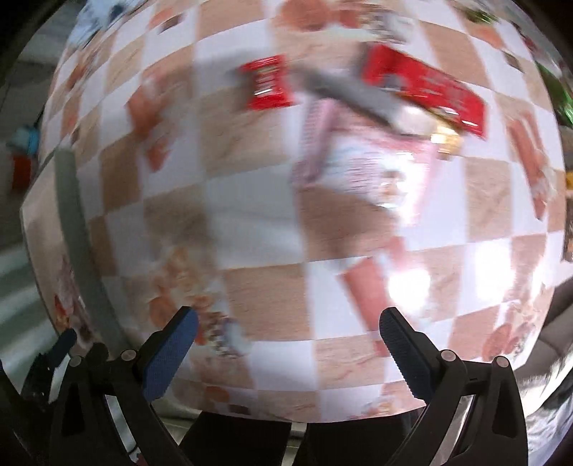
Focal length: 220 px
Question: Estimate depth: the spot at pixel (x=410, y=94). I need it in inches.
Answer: 6 inches

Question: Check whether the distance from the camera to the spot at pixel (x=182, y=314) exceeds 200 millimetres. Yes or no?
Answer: no

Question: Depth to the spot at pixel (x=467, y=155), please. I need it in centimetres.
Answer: 15 centimetres

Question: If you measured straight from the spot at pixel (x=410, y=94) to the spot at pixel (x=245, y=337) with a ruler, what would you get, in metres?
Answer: 0.30 metres

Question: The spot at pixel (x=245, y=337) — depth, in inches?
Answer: 9 inches

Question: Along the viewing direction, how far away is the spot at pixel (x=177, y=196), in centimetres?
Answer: 20 centimetres

